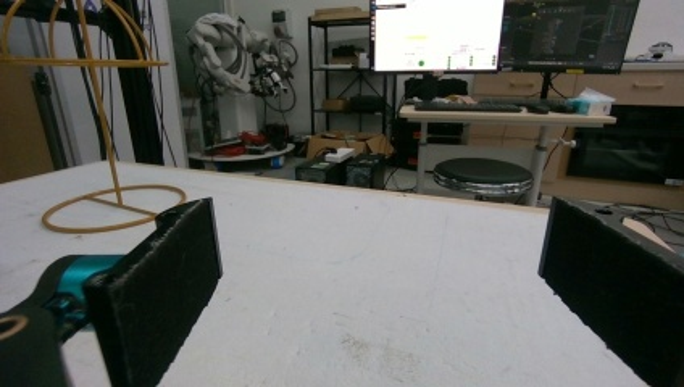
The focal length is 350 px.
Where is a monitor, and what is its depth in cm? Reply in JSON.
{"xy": [433, 36], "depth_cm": 161.8}
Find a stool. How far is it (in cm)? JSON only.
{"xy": [491, 178], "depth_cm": 109.4}
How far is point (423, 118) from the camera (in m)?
1.392
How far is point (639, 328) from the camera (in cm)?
6.7
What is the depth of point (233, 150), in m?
2.733
